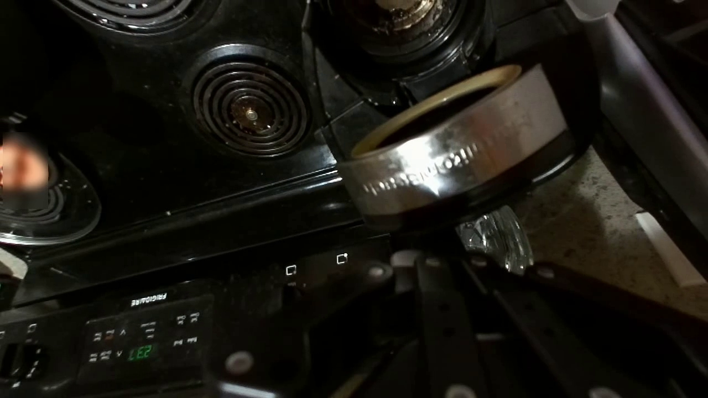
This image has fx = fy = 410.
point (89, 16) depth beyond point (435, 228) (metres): 0.307
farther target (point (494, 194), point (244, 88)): point (244, 88)
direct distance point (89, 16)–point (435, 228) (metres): 0.501
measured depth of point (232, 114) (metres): 0.552
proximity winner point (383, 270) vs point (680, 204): point (383, 270)
